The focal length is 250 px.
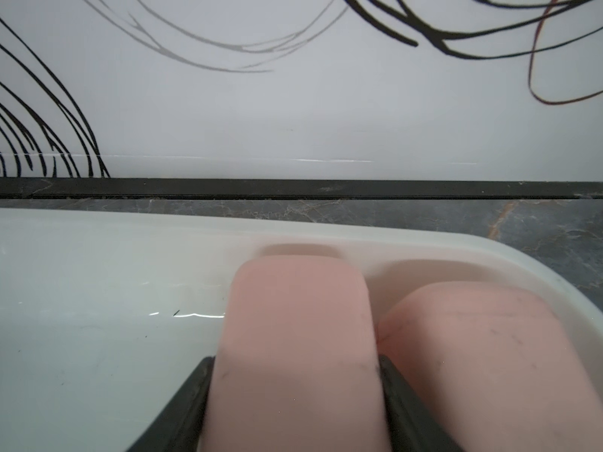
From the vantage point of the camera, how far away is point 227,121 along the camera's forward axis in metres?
0.213

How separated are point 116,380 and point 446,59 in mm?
289

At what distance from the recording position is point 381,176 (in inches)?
10.41

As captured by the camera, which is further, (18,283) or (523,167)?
(523,167)

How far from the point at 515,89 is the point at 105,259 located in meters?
0.308

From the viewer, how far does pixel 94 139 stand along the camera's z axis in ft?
0.711

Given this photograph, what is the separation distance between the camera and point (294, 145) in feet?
0.766

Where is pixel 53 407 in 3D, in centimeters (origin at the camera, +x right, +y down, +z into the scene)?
(-12.8, 8.7, 12.6)

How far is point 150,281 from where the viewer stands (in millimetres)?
134

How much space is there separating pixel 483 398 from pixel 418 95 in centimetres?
20.0

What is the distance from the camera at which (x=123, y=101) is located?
0.642 ft

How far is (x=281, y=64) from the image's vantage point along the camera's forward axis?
184mm

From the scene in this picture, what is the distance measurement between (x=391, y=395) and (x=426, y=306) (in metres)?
0.039

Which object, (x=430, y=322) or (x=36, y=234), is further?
(x=36, y=234)

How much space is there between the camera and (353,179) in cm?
26.4

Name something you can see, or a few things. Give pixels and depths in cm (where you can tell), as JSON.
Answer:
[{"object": "white box", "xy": [95, 222], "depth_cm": 11.1}, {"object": "pink sharpener", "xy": [296, 309]}]

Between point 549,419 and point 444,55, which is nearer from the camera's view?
point 549,419

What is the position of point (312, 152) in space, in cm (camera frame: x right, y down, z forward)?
(1.0, -6.5, 24.0)
